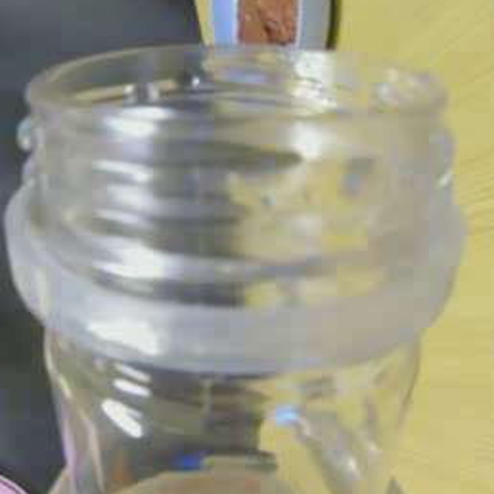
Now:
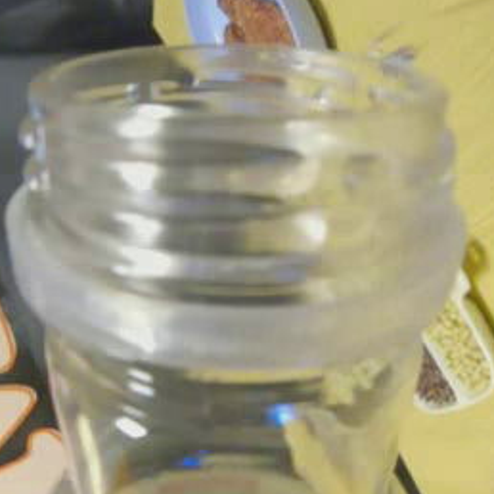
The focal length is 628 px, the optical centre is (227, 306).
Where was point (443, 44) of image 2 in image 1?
[438, 55]
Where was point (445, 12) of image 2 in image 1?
[449, 22]
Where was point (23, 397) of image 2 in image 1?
out of view
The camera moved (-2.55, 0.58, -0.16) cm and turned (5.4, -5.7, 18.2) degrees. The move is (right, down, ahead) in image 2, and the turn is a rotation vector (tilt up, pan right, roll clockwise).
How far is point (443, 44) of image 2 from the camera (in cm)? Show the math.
Same point in image 1: (438, 55)
Lens distortion: too large to triangulate
Depth by eye ≈ 27.8 cm
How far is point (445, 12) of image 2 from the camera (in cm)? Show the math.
Same point in image 1: (449, 22)
Lens distortion: too large to triangulate
Depth by eye ≈ 26.0 cm
